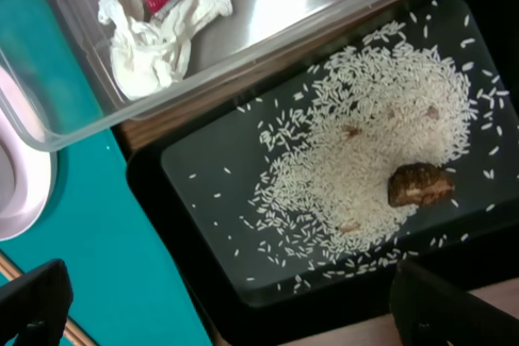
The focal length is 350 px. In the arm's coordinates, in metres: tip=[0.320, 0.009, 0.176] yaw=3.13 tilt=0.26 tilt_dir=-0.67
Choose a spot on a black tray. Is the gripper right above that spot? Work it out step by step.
Black tray: at (259, 315)
Spot straight below the gripper: (279, 136)
Gap right in the picture ≈ -0.010 m
Gap up in the picture ≈ -0.163 m
Picture right, in the arm's axes = (cos(yaw), sin(yaw)) = (cos(3.13), sin(3.13)) = (-1.000, 0.012)
Picture up, in the arm's axes = (-sin(yaw), cos(yaw)) = (-0.012, -1.000)
Move = gap right × picture right + gap up × picture up = -0.010 × (-1.000, 0.012) + (-0.163) × (-0.012, -1.000) = (0.012, 0.163) m
Goal = tip + move = (0.320, 0.009) + (0.012, 0.163) = (0.332, 0.172) m
Length of the move = √(0.012² + 0.163²) = 0.163 m
Lined up (within 0.02 m)? 0.163 ≥ 0.02, so no
